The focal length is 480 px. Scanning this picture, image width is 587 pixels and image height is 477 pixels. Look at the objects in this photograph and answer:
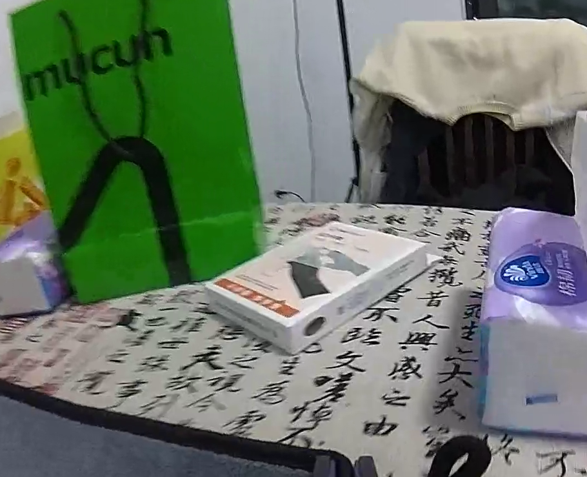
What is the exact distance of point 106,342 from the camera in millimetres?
326

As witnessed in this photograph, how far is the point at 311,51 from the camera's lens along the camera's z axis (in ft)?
5.090

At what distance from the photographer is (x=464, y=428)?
0.631 feet

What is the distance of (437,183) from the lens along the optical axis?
1195 mm

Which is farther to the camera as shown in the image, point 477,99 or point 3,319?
point 477,99

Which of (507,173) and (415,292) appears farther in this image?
(507,173)

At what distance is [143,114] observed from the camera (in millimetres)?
344

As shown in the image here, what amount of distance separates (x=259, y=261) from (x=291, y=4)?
1538 millimetres

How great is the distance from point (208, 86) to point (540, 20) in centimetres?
96.7

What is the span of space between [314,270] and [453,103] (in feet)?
2.915

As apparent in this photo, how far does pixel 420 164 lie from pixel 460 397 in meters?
1.037

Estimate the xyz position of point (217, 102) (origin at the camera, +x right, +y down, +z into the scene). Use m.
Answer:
(-0.057, -0.102, 0.344)

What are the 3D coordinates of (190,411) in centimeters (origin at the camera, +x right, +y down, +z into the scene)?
(-5.6, 8.9, 23.9)

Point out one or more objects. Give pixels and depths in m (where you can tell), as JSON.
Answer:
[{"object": "towel", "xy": [52, 457]}, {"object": "flat white box", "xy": [323, 283], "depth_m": 0.301}]

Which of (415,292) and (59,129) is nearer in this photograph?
(415,292)

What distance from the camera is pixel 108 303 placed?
0.388 metres

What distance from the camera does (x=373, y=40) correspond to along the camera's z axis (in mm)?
1498

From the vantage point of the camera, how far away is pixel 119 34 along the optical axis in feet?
1.058
